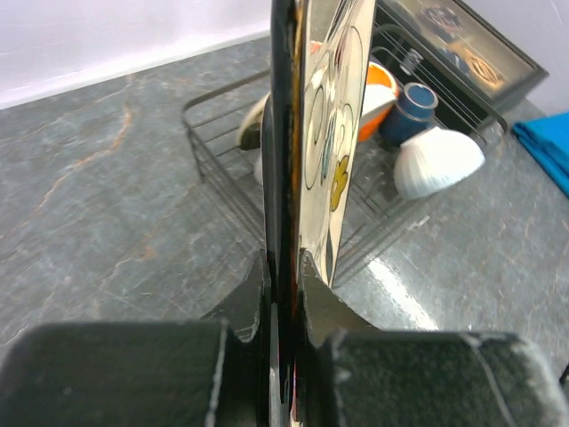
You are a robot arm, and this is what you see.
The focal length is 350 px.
### A person stands in front of the camera, facing it. Which of their hands, right or left, is farther from the dark blue mug?
(A) left
(B) right
(B)

### Would the horizontal pixel coordinate of the centre be smaller than that of the dark blue mug?
(A) no
(B) yes
(B)

